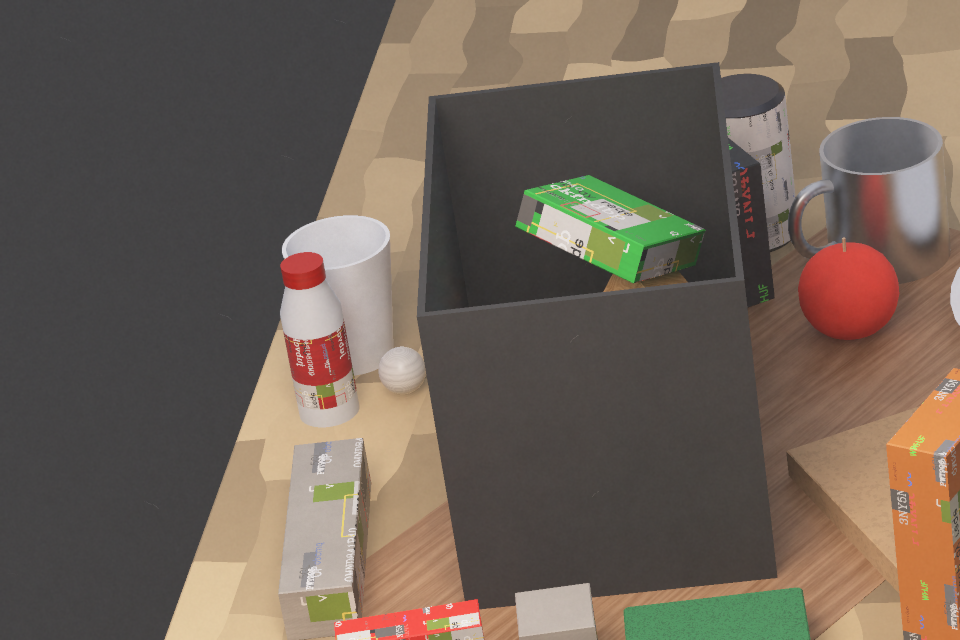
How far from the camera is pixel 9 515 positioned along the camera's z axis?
140.21 inches

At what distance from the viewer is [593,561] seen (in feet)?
6.973

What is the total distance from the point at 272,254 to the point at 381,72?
1.154 m

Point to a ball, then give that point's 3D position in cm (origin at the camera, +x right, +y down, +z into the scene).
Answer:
(402, 370), at (-5.5, 3.6, 236.6)

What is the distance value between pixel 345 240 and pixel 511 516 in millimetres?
390

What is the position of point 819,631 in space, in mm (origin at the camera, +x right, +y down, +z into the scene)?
(210, 193, 2075)

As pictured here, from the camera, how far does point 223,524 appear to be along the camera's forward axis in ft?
7.458

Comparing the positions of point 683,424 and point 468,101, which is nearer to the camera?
point 683,424

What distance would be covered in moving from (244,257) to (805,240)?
1648 mm

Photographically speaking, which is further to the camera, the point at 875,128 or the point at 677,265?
the point at 875,128

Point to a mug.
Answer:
[882, 194]

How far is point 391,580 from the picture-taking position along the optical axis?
218.7 centimetres

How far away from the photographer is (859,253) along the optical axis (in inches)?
92.20

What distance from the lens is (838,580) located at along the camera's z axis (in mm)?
2119

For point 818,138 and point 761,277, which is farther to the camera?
point 818,138

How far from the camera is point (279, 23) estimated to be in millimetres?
4546

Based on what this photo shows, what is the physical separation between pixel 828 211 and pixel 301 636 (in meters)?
0.546

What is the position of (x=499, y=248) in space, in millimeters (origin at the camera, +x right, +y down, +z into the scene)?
(14, -50, 2349)

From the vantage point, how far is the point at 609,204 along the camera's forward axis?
220.9 centimetres
